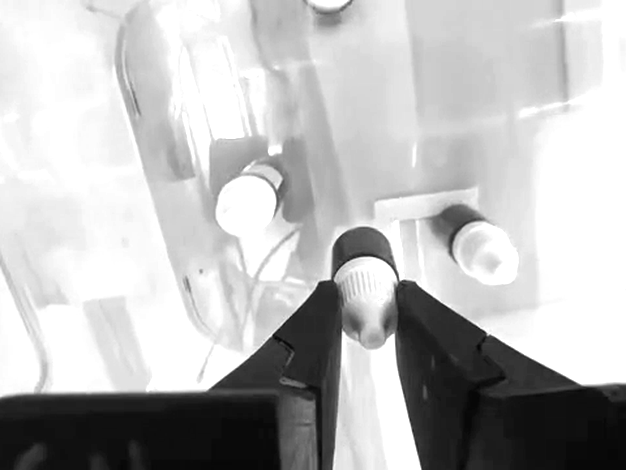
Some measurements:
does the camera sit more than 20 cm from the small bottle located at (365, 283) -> no
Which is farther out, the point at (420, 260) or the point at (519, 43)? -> the point at (420, 260)
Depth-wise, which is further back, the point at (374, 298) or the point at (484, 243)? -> the point at (484, 243)
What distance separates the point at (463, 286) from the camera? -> 17.8 cm
